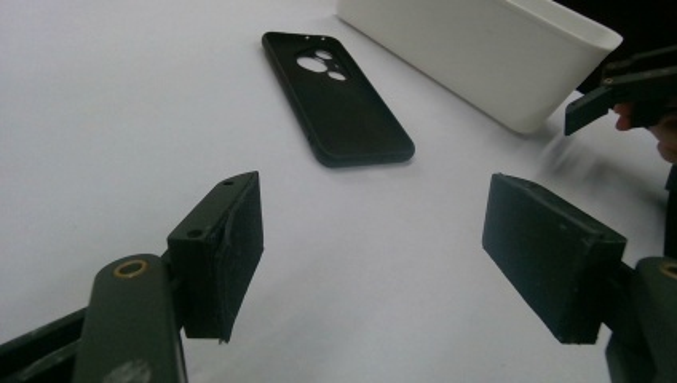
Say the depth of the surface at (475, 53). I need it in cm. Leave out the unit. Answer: 32.2
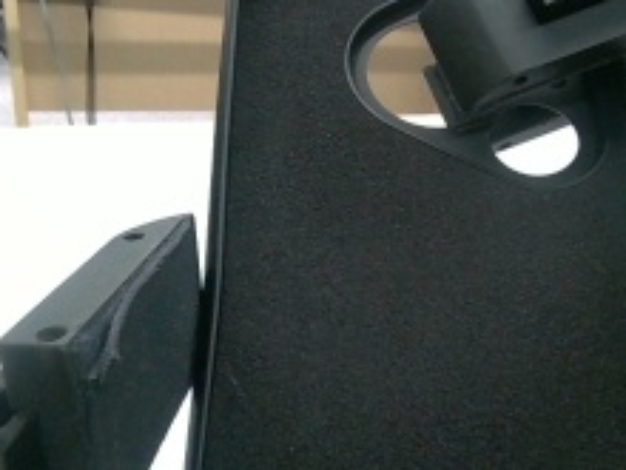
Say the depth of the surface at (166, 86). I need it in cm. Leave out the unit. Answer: 156.4
